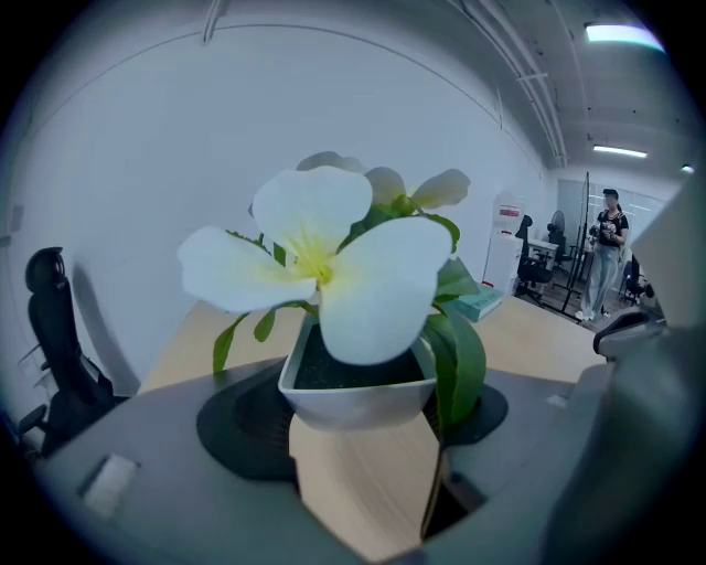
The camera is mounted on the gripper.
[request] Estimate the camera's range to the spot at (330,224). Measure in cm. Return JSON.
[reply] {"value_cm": 7.4}
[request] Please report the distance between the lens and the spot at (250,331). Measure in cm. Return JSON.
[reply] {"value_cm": 34.8}
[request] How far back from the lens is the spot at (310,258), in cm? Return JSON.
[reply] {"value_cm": 7.4}
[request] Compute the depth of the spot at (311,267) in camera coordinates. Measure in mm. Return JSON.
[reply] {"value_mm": 73}
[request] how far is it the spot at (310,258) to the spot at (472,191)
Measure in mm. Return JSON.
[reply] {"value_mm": 1558}
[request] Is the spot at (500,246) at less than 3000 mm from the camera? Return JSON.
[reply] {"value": true}
